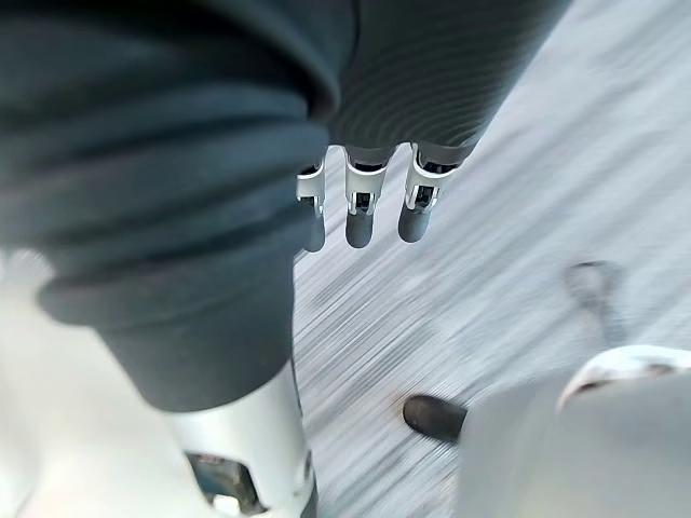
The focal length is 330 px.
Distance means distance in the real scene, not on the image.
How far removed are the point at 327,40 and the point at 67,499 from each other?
0.456 m

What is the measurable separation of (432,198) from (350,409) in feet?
1.677

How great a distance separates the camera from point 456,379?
21.31 inches

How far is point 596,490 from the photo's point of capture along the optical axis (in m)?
0.135

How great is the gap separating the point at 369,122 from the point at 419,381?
1.779 ft

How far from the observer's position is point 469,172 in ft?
2.104

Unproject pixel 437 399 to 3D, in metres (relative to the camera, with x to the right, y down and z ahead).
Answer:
(0.164, 0.208, 0.536)

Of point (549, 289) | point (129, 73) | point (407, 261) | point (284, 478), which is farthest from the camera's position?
point (407, 261)

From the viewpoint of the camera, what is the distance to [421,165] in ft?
0.425

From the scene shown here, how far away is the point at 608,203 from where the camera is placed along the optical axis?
0.540m

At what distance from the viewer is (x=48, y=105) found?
39 mm

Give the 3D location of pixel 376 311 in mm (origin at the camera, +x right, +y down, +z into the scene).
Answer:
(73, 73, 620)

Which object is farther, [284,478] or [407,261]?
[407,261]

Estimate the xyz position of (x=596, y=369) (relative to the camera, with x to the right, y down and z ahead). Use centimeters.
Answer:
(13.7, 5.1, 17.3)

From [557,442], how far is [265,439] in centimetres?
15.9

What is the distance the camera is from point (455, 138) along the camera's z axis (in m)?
0.093

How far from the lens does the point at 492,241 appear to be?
23.06 inches

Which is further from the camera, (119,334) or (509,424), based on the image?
(509,424)

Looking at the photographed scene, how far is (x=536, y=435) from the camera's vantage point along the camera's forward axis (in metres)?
0.172

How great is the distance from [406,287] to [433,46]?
568 mm

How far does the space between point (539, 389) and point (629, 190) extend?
542 mm

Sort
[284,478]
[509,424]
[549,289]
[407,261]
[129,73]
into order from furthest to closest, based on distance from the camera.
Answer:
1. [407,261]
2. [549,289]
3. [509,424]
4. [284,478]
5. [129,73]

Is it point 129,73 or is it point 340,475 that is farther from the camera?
point 340,475
